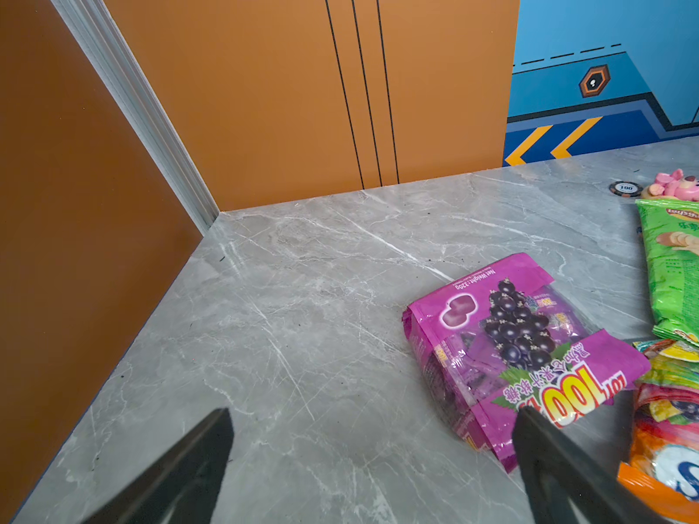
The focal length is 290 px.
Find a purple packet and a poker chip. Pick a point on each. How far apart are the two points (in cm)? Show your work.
Purple packet: pixel (507, 350), depth ~ 22.9 cm
Poker chip: pixel (624, 188), depth ~ 44.3 cm
Offset across the image ~ 32.1 cm
Depth offset = 44.3 - 22.9 = 21.4 cm
Distance = sqrt(offset across the image**2 + depth offset**2) = sqrt(32.1**2 + 21.4**2) = 38.6 cm
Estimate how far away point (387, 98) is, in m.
0.505
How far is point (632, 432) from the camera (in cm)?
21.3
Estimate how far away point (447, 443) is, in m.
0.248
